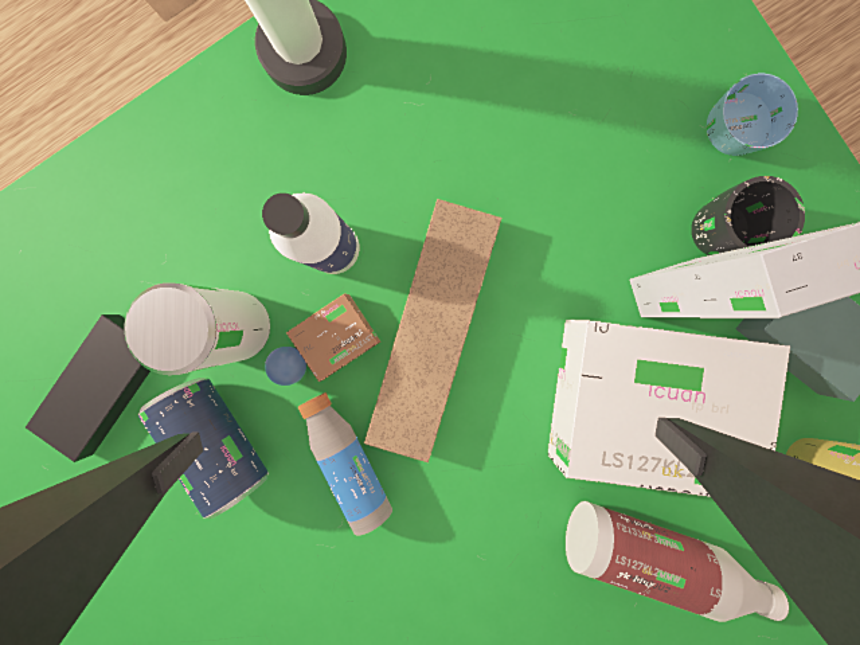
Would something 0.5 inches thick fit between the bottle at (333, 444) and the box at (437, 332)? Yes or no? no
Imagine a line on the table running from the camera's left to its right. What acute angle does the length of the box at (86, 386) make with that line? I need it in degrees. 55
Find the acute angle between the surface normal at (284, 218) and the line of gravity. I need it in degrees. 0
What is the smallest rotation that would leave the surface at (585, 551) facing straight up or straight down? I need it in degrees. 90
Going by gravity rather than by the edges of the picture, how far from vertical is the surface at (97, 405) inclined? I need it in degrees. 90
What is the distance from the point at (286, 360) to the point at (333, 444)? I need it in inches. 3.6
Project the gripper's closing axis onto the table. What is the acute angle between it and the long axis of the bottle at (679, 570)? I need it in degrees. 21
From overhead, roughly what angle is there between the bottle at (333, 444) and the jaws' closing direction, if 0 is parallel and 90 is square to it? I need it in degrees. 65
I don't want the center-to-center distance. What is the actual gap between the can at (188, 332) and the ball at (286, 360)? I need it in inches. 0.6
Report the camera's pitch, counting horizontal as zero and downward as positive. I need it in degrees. 89
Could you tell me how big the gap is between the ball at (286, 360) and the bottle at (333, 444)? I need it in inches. 0.9
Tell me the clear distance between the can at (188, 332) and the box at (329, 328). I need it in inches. 1.0
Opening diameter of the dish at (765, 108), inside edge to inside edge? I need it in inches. 2.7
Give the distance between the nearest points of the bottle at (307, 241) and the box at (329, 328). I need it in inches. 1.0
